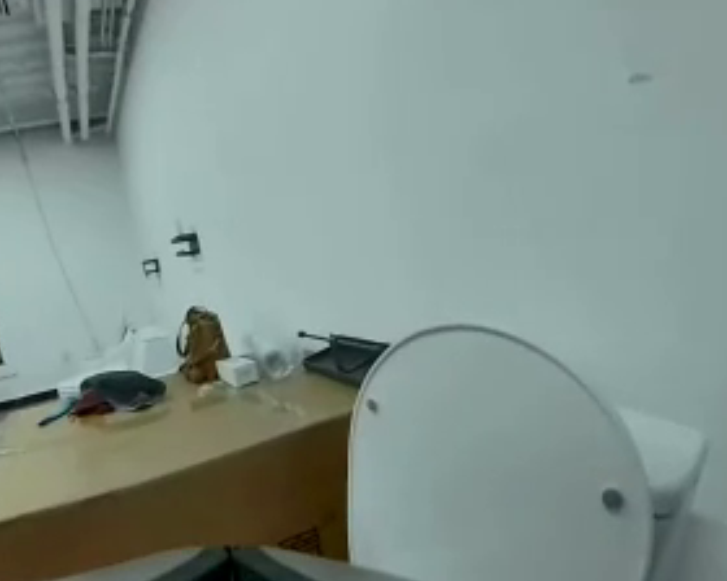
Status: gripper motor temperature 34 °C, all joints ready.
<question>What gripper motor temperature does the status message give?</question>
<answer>The gripper motor temperature is 34 °C.</answer>
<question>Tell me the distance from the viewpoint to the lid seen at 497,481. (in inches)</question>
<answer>13.7</answer>
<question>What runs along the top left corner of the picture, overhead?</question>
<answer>A ceiling with exposed pipes</answer>
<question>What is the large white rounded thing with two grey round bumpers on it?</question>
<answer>A raised toilet seat lid</answer>
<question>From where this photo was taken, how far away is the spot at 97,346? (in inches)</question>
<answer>118.4</answer>
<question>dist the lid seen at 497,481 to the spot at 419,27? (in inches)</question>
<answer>24.8</answer>
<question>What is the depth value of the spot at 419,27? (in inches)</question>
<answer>23.5</answer>
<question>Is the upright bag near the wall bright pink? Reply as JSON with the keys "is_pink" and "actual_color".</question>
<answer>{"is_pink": false, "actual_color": "brown"}</answer>
